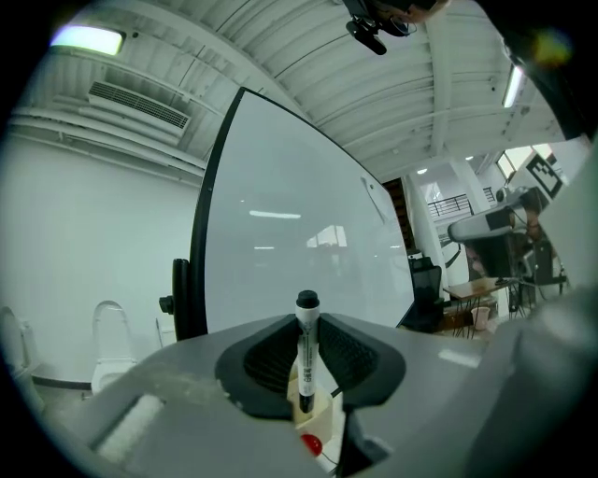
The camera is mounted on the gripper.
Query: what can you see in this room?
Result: there's a marker in a gripper, a big whiteboard, white chairs, a dark office chair, tables, ceiling lights and a vent up on the ceiling.
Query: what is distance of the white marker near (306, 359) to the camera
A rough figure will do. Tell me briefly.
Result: Around 10 cm.
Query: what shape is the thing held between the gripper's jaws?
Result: a thin upright cylinder
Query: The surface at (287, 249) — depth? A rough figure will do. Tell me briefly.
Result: Looks like 26 cm.
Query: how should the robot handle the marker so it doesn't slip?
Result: keep a steady, gentle squeeze around the middle of its barrel and hold it upright while moving slowly.
